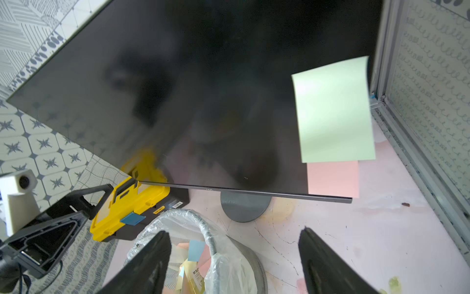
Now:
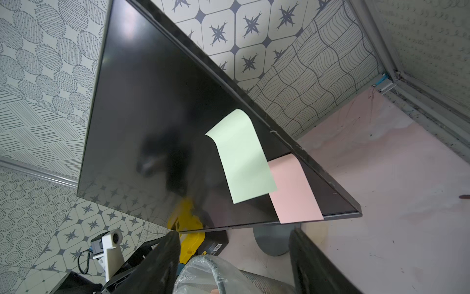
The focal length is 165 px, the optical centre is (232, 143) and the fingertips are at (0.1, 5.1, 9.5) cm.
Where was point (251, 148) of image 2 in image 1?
[356, 108]
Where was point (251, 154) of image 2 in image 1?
[355, 115]
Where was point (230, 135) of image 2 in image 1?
[327, 83]
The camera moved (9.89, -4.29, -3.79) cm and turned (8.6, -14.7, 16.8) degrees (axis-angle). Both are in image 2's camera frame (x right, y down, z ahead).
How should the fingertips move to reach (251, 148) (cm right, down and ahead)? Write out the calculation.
Match in image 1: (356, 108)
Lens distortion: small
Without the rotation = (356, 108) rotated by (-8.6, 14.7, -16.8) degrees = (414, 79)
Parallax in x = 414 − 251 = 163 px
Pixels from centre = 414 − 232 = 182 px
Depth = (focal length × move right − pixels from centre × move ahead) / parallax = (165 × 9.89 − 182 × (-3.79)) / 163 = (1631.85 − (-689.78)) / 163 = 2321.63 / 163 = 14.2 cm
Right of the camera = (x − centre x) × depth / focal length = (251 − 232) × 14.2 / 165 = 1.6 cm
Down from the camera = (y − centre y) × depth / focal length = (148 − 143) × 14.2 / 165 = 0.4 cm
Offset = (right, down, depth) − fingertips = (1.6, 0.4, 14.2) − (0.1, 5.1, 9.5) = (1.5, -4.7, 4.7) cm
Between the fingers? no
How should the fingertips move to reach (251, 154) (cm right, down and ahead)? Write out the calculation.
Match in image 1: (355, 115)
Lens distortion: small
Without the rotation = (355, 115) rotated by (-8.6, 14.7, -16.8) degrees = (417, 87)
Parallax in x = 417 − 251 = 166 px
Pixels from centre = 417 − 232 = 185 px
Depth = (focal length × move right − pixels from centre × move ahead) / parallax = (165 × 9.89 − 185 × (-3.79)) / 166 = (1631.85 − (-701.15)) / 166 = 2333 / 166 = 14.1 cm
Right of the camera = (x − centre x) × depth / focal length = (251 − 232) × 14.1 / 165 = 1.6 cm
Down from the camera = (y − centre y) × depth / focal length = (154 − 143) × 14.1 / 165 = 0.9 cm
Offset = (right, down, depth) − fingertips = (1.6, 0.9, 14.1) − (0.1, 5.1, 9.5) = (1.5, -4.2, 4.6) cm
Between the fingers? no
